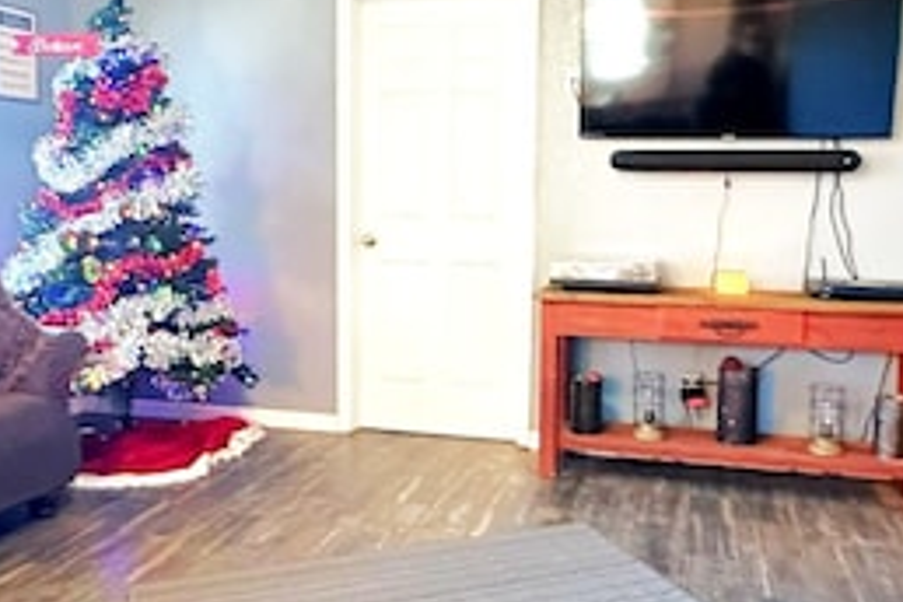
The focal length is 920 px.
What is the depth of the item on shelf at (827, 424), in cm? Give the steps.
Edges: (828, 384), (827, 455)
Physical size ≈ 29.0 cm
Size in the image = √((828 - 827)² + (455 - 384)²) = 71 px
Distance from the camera = focal length × physical size / size in the image = 920 × 29.0 / 71 = 375.8 cm
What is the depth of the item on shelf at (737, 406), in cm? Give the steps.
Edges: (737, 356), (736, 445)
Physical size ≈ 36.8 cm
Size in the image = √((737 - 736)² + (445 - 356)²) = 89 px
Distance from the camera = focal length × physical size / size in the image = 920 × 36.8 / 89 = 380.4 cm
